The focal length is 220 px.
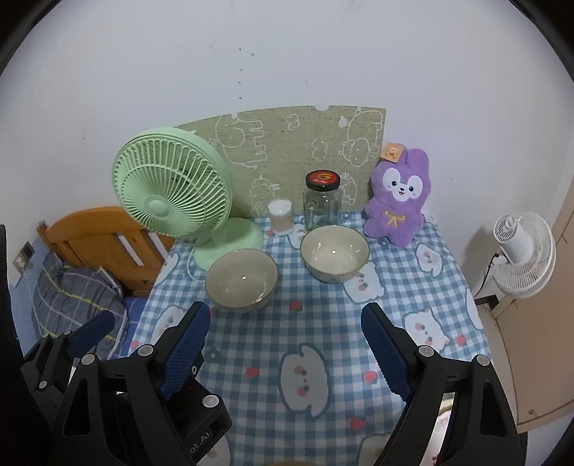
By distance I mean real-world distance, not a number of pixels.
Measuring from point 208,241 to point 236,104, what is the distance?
1.035 feet

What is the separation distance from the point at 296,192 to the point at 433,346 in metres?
0.446

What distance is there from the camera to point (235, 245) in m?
0.484

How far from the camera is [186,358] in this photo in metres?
0.077

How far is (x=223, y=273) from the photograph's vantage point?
0.388 metres

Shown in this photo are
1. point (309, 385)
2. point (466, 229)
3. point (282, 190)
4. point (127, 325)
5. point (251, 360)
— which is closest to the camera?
point (309, 385)

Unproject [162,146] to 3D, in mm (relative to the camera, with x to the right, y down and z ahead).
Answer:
(-160, -114, 239)

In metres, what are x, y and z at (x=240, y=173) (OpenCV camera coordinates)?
(-0.108, -0.140, 0.504)

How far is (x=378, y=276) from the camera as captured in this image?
0.406m

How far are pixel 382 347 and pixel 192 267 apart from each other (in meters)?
0.470

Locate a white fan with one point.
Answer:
[521,251]

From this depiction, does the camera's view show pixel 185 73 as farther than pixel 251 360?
Yes

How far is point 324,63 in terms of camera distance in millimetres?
331

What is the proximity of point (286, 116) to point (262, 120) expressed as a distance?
0.163 feet

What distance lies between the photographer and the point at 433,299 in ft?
1.151

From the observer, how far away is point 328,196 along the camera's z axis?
0.432 m

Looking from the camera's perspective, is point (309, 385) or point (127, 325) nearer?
point (309, 385)

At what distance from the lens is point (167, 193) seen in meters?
0.275
